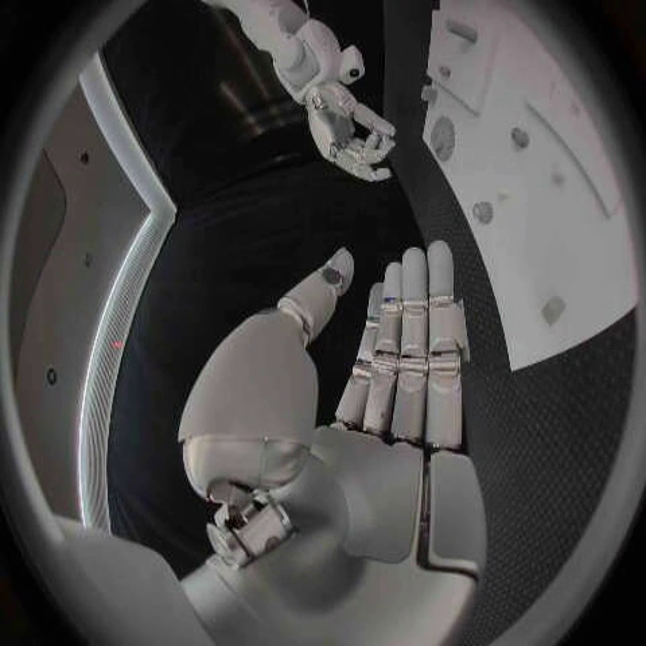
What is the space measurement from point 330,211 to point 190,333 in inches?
36.70

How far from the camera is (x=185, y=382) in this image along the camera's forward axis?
73.6 cm

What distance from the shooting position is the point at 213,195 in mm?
1316

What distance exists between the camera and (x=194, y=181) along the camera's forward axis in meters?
1.201

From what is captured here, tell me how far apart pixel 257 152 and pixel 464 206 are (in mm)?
1505

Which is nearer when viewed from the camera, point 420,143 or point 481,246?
point 481,246

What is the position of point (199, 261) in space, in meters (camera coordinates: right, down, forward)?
(-0.838, -0.332, 1.020)

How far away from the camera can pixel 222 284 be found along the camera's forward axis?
89.9 cm

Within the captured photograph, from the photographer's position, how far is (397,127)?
15.81 inches

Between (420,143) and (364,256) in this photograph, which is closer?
(420,143)

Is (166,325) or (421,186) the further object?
(166,325)

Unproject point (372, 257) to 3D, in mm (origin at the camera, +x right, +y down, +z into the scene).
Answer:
(207, -237, 780)

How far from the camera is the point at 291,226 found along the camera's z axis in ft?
3.089

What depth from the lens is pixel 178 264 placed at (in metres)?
1.081

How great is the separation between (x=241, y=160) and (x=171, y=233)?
87.9 centimetres

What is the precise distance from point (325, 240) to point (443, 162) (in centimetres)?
66.6

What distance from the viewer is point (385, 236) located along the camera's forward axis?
80.6cm

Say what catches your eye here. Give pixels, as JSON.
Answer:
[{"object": "gear", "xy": [440, 137]}]
